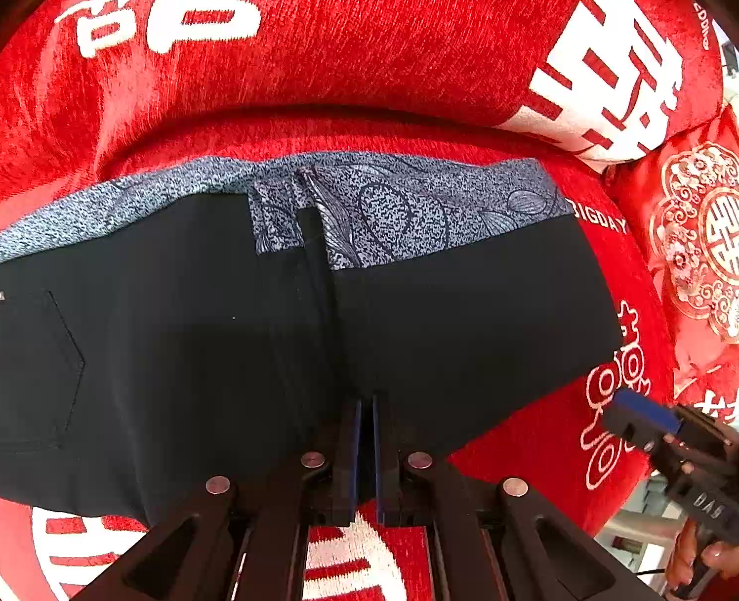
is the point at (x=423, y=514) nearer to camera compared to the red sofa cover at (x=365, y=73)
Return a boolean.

true

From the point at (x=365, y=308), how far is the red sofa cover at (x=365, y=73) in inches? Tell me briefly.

Estimated: 6.0 in.

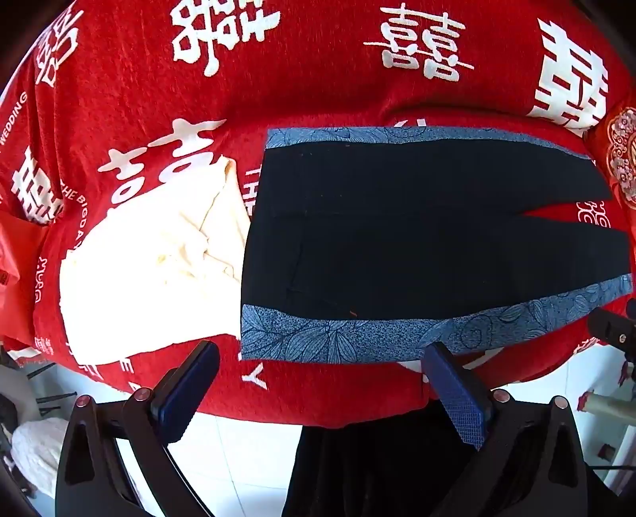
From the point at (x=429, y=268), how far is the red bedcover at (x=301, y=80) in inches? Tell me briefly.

Estimated: 14.6 in.

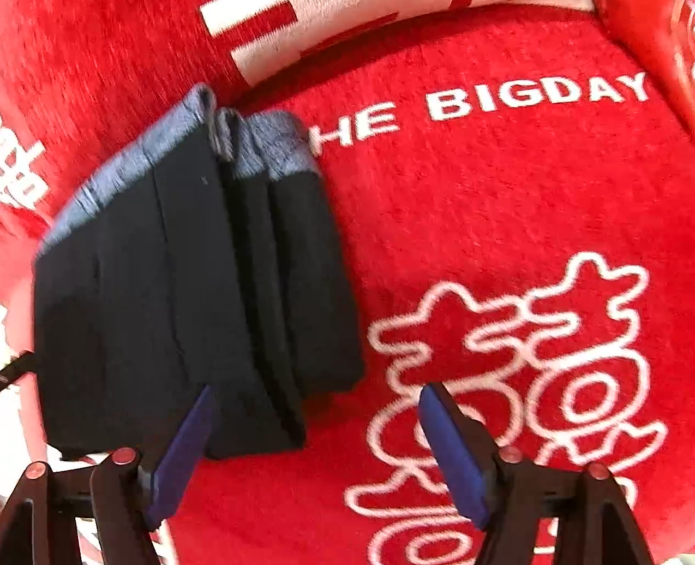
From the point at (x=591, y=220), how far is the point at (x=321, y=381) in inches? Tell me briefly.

Estimated: 7.4 in.

